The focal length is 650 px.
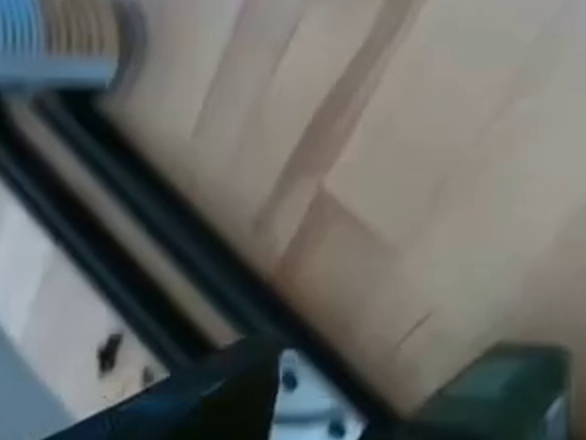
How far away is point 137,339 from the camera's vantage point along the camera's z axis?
1.198ft

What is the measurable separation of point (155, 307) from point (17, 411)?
82.21 inches

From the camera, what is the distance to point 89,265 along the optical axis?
0.380 metres

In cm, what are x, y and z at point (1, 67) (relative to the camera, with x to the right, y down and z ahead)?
(-12.1, -6.4, 29.9)

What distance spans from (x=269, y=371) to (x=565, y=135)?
16.2 cm

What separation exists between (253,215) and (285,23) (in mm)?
91

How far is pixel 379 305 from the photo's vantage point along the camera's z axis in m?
0.285

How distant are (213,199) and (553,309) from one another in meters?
0.179

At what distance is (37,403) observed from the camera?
2.114 meters

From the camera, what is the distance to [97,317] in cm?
41.8

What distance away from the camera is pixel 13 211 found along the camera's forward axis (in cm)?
45.6

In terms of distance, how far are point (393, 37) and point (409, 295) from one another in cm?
10.7

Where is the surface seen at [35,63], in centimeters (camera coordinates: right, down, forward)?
(-11.1, -6.8, 30.9)

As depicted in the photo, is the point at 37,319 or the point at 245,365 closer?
the point at 245,365

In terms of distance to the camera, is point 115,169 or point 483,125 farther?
point 115,169

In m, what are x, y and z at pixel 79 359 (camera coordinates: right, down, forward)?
(-0.135, 0.090, 0.438)

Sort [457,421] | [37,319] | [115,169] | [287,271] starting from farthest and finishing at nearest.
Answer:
[37,319] > [115,169] > [287,271] > [457,421]

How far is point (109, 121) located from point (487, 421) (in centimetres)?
27.2

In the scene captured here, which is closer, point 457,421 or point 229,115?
point 457,421

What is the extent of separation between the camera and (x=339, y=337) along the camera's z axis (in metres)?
0.302

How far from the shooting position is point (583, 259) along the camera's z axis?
0.737 feet

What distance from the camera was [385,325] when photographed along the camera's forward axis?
11.21 inches

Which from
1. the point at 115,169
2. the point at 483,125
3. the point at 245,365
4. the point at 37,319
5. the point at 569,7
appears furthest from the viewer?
the point at 37,319
